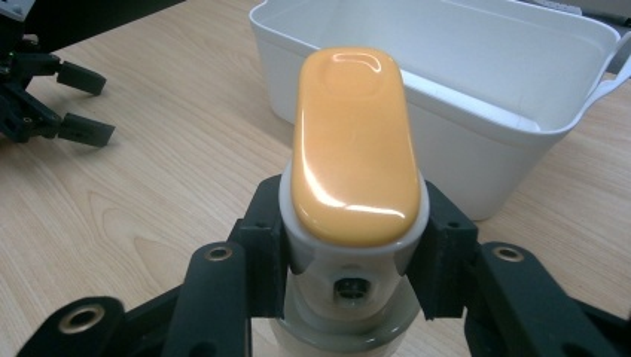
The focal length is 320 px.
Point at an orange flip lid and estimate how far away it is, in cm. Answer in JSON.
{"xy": [356, 191], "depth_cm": 7.0}
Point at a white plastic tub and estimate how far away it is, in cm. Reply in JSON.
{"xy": [502, 60], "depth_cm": 30.9}
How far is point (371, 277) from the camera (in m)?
0.075
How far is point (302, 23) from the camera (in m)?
0.329
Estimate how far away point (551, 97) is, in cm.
29.6
